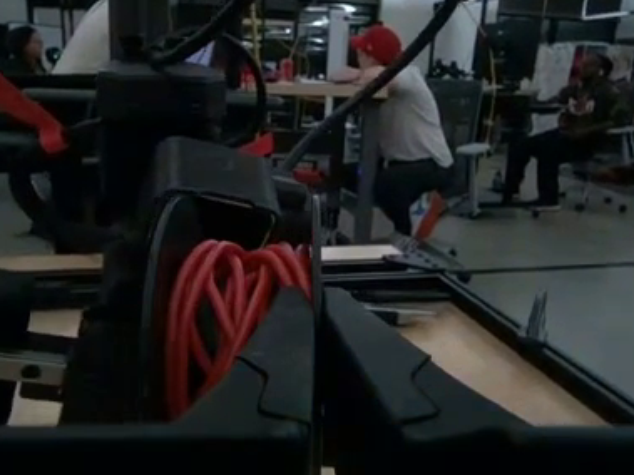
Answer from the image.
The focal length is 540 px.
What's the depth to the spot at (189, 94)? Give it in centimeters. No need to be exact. About 24 cm
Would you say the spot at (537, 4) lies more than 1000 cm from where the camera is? No
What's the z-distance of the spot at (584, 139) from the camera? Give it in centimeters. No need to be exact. About 478 cm
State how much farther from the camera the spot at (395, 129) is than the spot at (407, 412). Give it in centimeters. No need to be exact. About 306 cm
